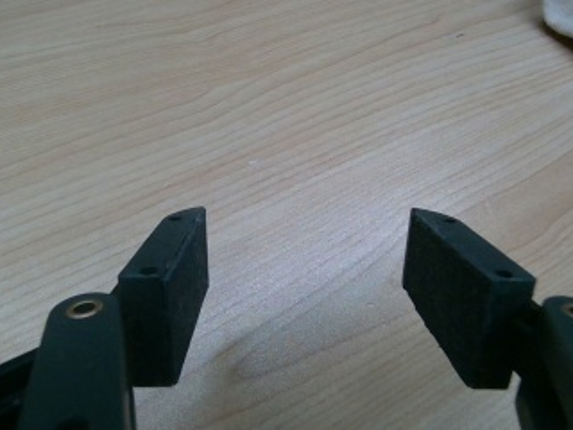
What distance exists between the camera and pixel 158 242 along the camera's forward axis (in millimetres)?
80

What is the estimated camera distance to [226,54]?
0.22 m

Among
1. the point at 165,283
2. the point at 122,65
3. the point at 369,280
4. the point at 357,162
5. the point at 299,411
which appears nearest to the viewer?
the point at 165,283

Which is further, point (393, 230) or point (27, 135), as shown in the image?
point (27, 135)

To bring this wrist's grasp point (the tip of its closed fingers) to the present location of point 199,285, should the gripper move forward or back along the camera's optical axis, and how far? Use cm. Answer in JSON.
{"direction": "back", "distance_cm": 2.2}

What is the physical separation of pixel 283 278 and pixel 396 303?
0.127 feet

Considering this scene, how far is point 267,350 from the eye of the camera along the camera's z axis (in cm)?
12.1

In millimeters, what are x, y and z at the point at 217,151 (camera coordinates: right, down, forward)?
(-31, -28, 171)

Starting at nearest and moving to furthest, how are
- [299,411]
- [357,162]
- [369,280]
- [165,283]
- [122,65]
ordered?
1. [165,283]
2. [299,411]
3. [369,280]
4. [357,162]
5. [122,65]

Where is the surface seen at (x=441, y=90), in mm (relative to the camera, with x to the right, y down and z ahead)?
(80, -64, 204)

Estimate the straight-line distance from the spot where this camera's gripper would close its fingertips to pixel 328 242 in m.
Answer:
0.03

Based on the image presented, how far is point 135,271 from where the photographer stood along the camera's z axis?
69 mm

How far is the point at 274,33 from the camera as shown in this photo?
0.770 ft

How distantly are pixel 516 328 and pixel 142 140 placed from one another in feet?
0.52

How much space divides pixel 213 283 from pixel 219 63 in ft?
0.44

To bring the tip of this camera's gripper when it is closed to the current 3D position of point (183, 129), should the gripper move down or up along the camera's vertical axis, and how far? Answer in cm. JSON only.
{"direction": "up", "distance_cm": 4.7}

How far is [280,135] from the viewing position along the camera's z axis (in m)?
0.18

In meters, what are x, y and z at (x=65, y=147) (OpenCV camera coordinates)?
(-0.099, -0.030, 0.170)

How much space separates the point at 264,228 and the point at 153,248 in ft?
0.24

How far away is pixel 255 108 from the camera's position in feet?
0.62

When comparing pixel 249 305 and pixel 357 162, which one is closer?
pixel 249 305

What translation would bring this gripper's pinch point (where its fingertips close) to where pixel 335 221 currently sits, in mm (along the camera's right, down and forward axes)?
(14, -5, 37)

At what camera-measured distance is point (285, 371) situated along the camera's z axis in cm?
11.7

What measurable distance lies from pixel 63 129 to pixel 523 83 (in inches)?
9.19

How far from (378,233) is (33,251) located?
12.8 centimetres

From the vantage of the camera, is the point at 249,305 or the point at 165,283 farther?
the point at 249,305

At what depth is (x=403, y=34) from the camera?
23.7 cm
